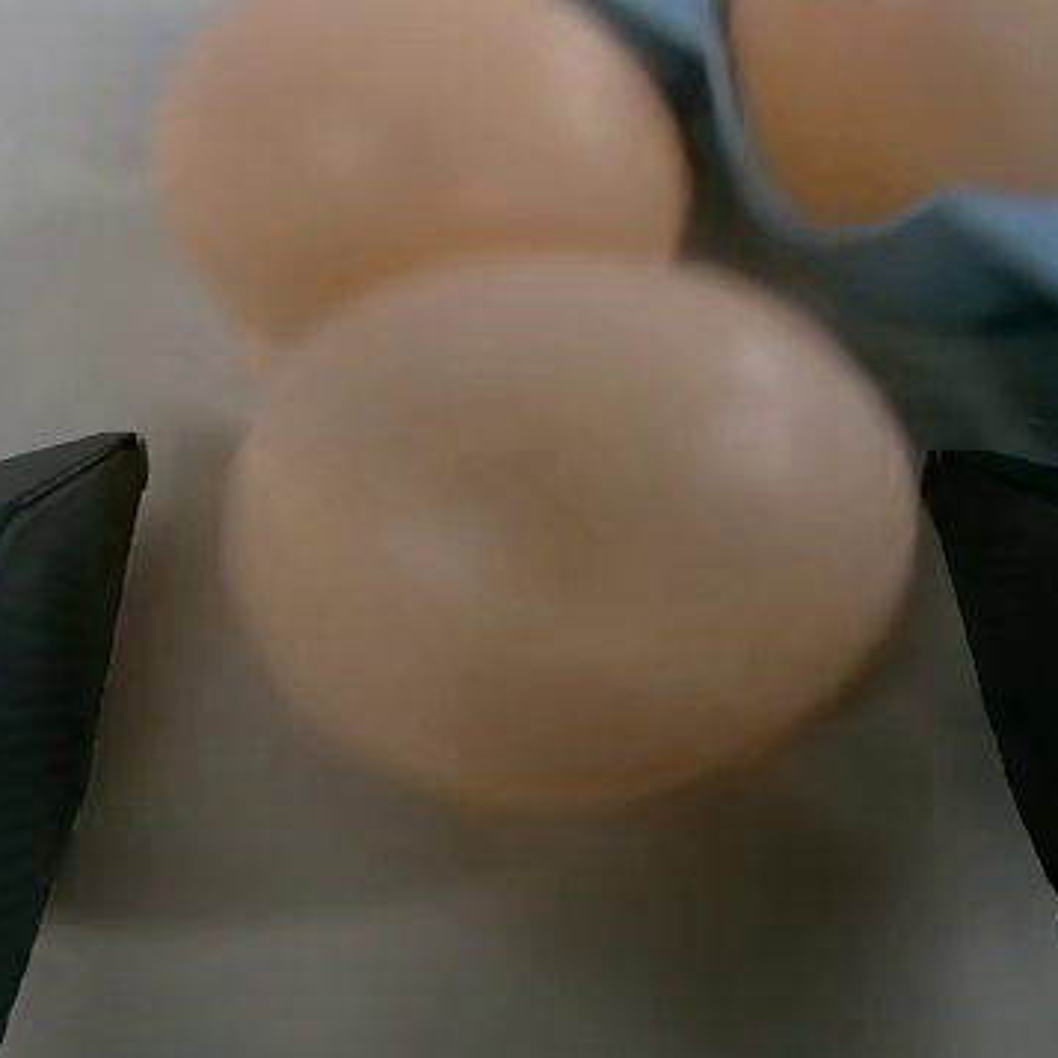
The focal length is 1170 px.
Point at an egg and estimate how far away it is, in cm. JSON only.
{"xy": [389, 114], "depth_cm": 9.0}
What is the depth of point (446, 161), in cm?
8.9
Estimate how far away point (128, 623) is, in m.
0.096
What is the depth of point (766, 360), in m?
0.076
